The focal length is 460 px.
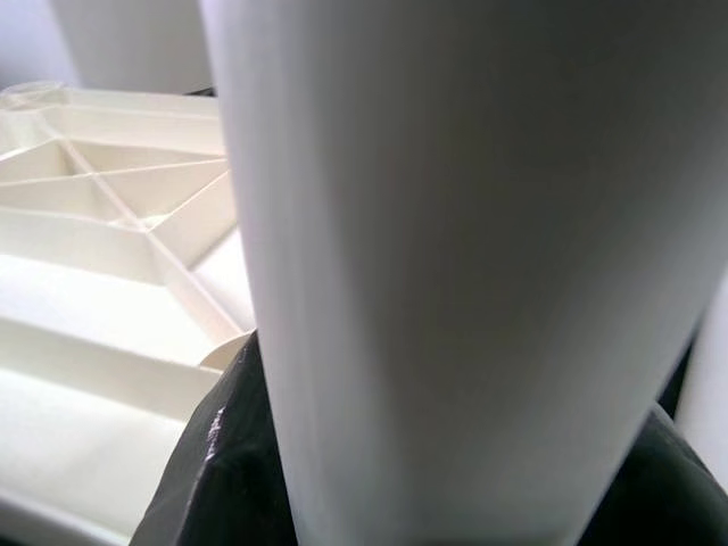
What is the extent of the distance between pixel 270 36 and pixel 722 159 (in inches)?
1.88

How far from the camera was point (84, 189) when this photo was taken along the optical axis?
254 millimetres

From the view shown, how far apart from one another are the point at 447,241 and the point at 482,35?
0.018 m

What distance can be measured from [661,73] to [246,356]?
0.199 ft

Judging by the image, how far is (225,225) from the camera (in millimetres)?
242

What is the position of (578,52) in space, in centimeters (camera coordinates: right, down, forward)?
(1.8, -1.7, 3.8)

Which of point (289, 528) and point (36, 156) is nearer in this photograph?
point (289, 528)

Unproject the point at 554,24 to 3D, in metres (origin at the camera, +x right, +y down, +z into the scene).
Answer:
(0.015, -0.019, 0.037)

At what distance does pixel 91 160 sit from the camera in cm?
29.6

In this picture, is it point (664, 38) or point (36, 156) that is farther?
point (36, 156)

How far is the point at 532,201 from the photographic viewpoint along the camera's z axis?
0.042m

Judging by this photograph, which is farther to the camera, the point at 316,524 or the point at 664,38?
the point at 316,524

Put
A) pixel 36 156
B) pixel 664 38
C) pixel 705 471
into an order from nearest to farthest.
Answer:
pixel 664 38
pixel 705 471
pixel 36 156

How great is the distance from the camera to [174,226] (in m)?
0.224

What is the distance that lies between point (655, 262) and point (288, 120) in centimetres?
4.3

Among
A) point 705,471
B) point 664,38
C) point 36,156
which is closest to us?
point 664,38

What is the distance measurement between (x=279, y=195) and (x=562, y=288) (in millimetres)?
32

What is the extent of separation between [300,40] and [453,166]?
0.018 metres

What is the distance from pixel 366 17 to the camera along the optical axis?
0.039 metres

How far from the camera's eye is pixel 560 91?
3.9cm

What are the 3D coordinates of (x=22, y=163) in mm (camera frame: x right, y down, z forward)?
(-201, -59, 268)

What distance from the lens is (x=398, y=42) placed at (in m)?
0.039

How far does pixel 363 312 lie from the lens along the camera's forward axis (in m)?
0.050
